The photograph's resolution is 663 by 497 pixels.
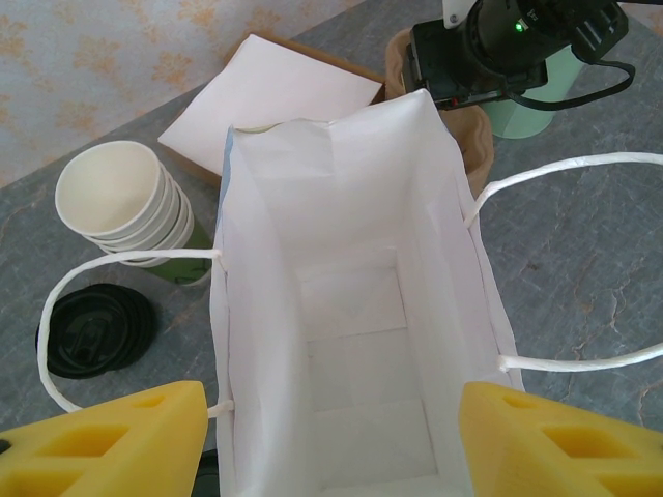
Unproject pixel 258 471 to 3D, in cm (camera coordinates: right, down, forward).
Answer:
(-3.2, 10.4, 19.0)

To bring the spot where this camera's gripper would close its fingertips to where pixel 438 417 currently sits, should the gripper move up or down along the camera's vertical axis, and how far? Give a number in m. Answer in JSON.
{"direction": "down", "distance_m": 0.107}

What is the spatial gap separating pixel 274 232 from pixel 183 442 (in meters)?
0.244

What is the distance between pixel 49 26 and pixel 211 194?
9.94 inches

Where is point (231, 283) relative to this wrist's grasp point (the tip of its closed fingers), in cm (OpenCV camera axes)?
(-4.7, -1.9, 10.2)

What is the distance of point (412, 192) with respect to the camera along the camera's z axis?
27.3 centimetres

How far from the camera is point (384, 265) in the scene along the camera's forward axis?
44.2 centimetres

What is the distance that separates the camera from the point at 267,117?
0.497 m

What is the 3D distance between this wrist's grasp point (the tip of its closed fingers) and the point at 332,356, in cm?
33.9

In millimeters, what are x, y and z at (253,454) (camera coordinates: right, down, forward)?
(-34, 95, 187)

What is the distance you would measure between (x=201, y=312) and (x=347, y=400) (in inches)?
7.43

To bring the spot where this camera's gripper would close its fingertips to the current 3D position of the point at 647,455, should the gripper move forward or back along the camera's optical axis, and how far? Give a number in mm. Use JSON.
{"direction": "back", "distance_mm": 33}

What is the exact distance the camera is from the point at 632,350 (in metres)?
0.398

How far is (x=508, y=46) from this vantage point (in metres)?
0.249

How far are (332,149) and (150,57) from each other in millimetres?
433

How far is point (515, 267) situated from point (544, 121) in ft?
0.623

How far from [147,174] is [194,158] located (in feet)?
0.492

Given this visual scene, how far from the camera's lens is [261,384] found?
22.5 cm

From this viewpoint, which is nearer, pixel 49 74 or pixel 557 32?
pixel 557 32

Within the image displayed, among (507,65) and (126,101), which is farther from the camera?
(126,101)

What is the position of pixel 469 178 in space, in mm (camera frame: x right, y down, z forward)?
(141, -70, 399)

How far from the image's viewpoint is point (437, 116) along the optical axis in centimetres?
20.3

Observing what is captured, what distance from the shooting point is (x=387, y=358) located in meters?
0.417

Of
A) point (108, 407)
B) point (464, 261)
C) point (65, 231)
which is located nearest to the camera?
point (108, 407)

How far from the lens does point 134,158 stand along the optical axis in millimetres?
341

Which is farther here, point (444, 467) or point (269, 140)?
point (444, 467)

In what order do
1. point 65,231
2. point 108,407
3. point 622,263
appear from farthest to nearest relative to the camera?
point 65,231
point 622,263
point 108,407
